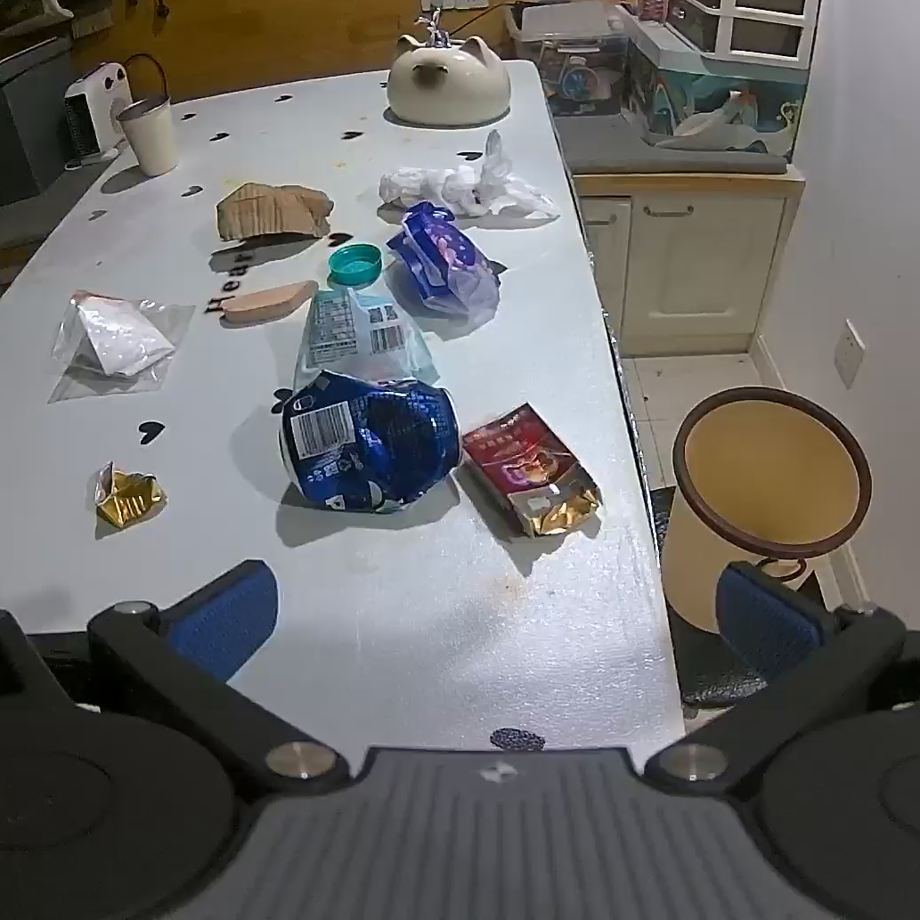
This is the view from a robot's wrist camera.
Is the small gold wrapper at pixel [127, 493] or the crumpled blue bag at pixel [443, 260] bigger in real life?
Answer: The crumpled blue bag.
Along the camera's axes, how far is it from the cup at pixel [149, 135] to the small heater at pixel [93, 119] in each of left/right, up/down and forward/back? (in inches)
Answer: 21.6 inches to the left / 14.4 inches up / 22.7 inches forward.
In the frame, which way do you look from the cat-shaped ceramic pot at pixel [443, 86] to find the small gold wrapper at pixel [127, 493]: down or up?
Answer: Down.
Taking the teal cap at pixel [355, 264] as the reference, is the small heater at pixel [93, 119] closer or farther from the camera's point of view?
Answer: Farther.
